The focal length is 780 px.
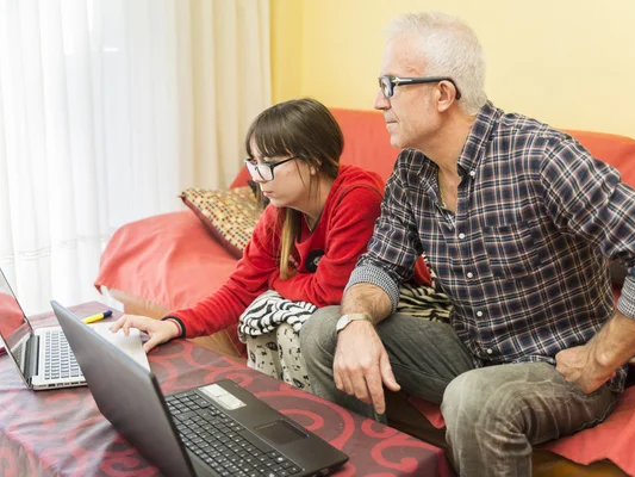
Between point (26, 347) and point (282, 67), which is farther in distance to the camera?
point (282, 67)

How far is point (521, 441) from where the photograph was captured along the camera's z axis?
136 centimetres

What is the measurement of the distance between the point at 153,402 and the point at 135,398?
8 cm

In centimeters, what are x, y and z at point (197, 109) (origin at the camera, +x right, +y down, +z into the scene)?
(-48, -51, 309)

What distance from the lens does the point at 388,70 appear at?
1.59 metres

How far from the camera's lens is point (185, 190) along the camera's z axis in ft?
9.29

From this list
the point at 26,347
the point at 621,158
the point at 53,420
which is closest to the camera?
the point at 53,420

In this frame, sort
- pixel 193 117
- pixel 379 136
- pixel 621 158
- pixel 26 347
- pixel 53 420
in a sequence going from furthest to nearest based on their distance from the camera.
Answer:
1. pixel 193 117
2. pixel 379 136
3. pixel 621 158
4. pixel 26 347
5. pixel 53 420

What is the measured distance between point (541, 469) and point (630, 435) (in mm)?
174

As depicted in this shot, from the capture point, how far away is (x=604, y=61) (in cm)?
228

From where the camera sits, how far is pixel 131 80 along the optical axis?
2.91 m

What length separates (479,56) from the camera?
1571mm

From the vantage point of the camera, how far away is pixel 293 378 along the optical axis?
6.03 feet

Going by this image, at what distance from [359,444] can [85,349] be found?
463 mm

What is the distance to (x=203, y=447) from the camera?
4.02 feet

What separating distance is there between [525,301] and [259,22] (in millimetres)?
2037

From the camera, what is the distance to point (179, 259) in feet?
8.13

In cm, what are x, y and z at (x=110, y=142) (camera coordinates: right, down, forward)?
(-78, -36, 293)

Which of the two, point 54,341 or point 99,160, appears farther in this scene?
point 99,160

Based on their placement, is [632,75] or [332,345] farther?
[632,75]

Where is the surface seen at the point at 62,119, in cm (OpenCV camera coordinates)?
(-90, -42, 274)

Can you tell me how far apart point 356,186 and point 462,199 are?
381mm

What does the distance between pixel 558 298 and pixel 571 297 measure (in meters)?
0.03
